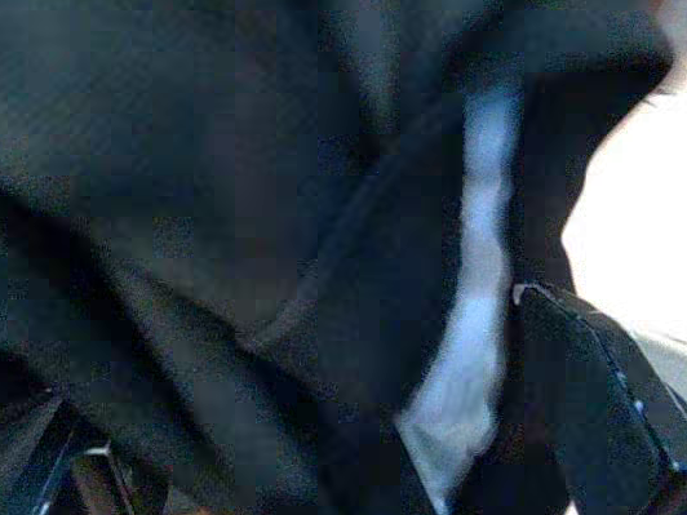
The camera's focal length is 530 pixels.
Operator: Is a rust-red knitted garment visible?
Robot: no
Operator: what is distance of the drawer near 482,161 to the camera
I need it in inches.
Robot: no drawer in view
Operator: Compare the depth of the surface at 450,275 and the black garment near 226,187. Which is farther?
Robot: the surface at 450,275
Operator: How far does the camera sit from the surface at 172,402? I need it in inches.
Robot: 2.9 inches
